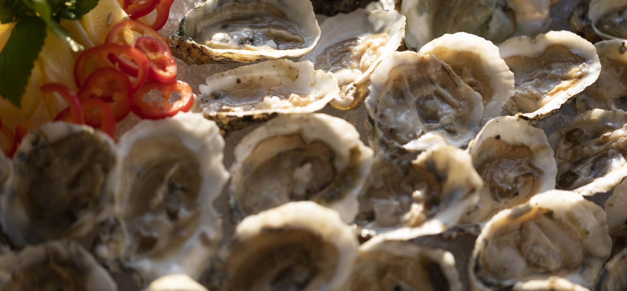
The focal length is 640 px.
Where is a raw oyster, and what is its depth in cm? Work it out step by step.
Location: (166, 198)
Opposite edges: (143, 283), (188, 113)
Span in pixels = sqrt((188 - 143)**2 + (283 - 113)**2) = 176 px
Actual span ~ 7.6 cm
Distance = focal length * actual span / span in pixels = 640 * 7.6 / 176 = 27.6 cm
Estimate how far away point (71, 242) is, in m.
0.257
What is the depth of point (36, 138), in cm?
26.8
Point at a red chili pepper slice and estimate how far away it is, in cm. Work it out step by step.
Location: (102, 61)
Opposite edges: (76, 62), (147, 62)
Span in pixels = 147 - 76 = 71 px
Actual span ~ 3.5 cm
Distance = focal length * actual span / span in pixels = 640 * 3.5 / 71 = 31.5 cm
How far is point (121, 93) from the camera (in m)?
0.309
